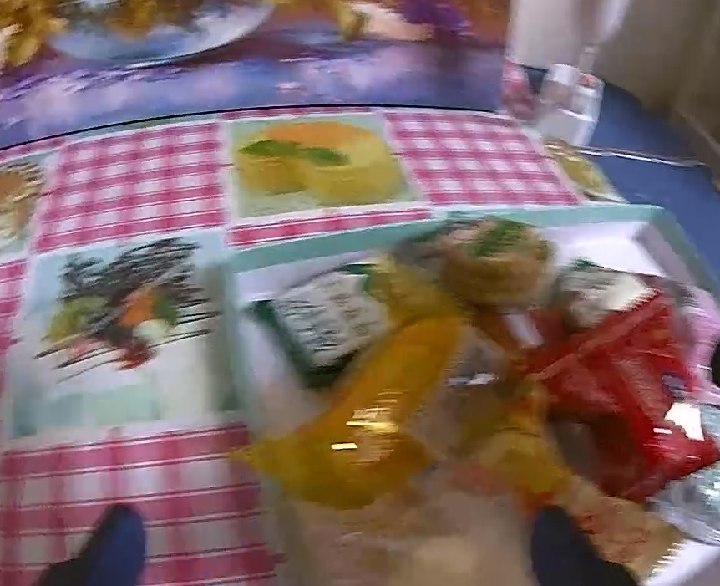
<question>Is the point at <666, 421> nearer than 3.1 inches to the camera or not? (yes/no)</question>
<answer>No.</answer>
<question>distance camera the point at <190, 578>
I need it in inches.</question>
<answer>6.4 inches.</answer>
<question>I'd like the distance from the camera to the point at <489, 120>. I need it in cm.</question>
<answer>41.0 centimetres.</answer>
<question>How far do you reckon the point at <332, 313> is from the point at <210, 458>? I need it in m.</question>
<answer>0.080 metres.</answer>
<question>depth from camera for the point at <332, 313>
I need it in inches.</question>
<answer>8.6 inches.</answer>
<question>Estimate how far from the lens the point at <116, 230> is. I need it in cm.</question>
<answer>27.7 centimetres.</answer>
